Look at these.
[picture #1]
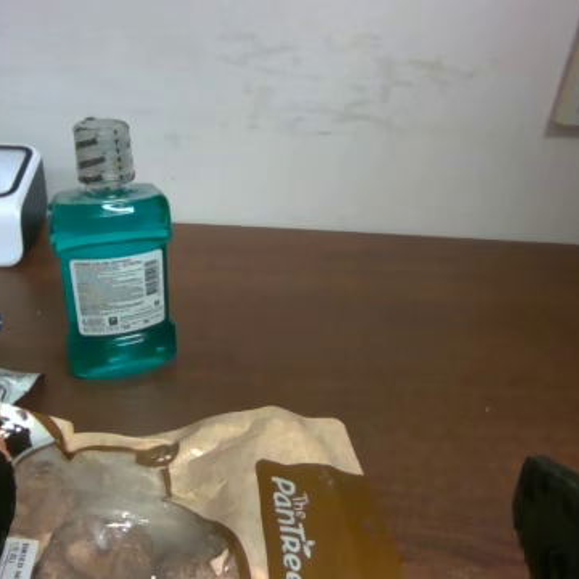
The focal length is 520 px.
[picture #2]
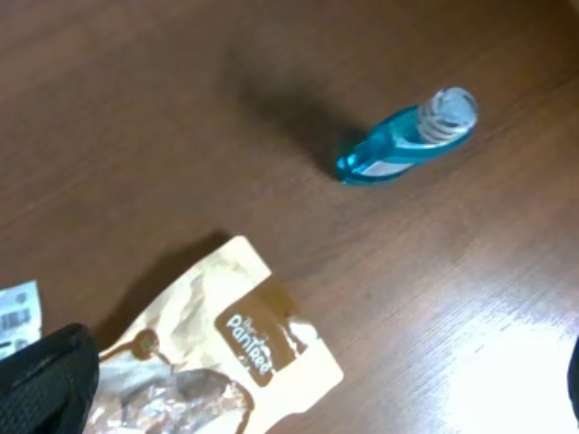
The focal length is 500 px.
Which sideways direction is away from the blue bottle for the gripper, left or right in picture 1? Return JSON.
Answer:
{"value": "right"}
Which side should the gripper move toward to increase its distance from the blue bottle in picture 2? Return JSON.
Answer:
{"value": "left"}
